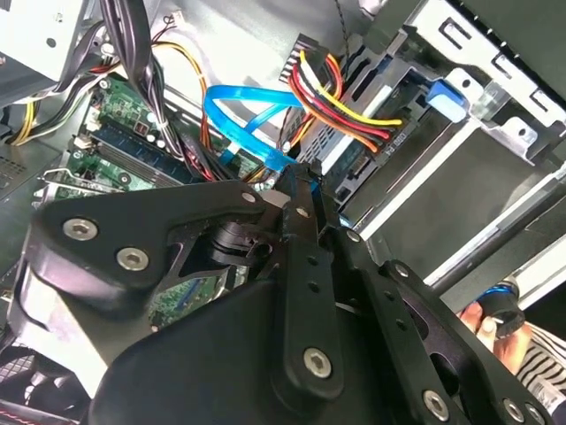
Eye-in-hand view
What's the camera depth reading for the disk located at column 438, row 200? Reply in plain English.
=> 23.2 cm.
Which is more close to camera, the spot at pixel column 509, row 229 or the spot at pixel column 86, row 274? Reply in plain English.
=> The spot at pixel column 86, row 274 is in front.
Work out how far the spot at pixel column 145, row 43 is from the camera's viewpoint. Reply in plain English.
=> About 16.9 cm.
The spot at pixel column 381, row 351 further away than the spot at pixel column 332, row 99?
=> no
Which of these is closer to the viewer: the spot at pixel column 491, row 173 or the spot at pixel column 243, row 81? Reply in plain English.
=> The spot at pixel column 491, row 173 is nearer the lens.
